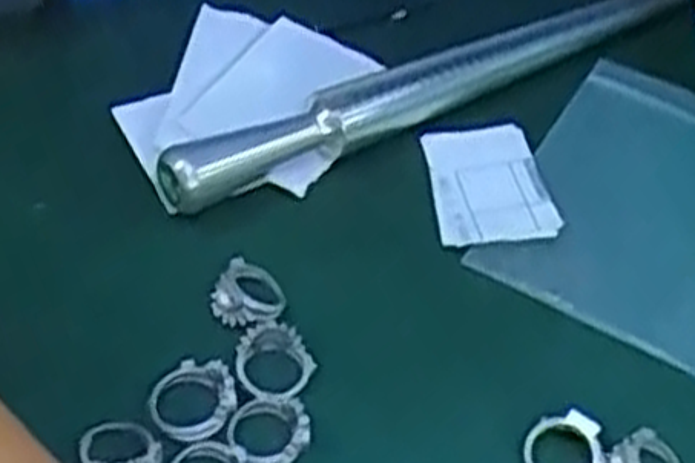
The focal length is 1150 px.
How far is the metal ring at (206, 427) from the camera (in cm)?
31.9
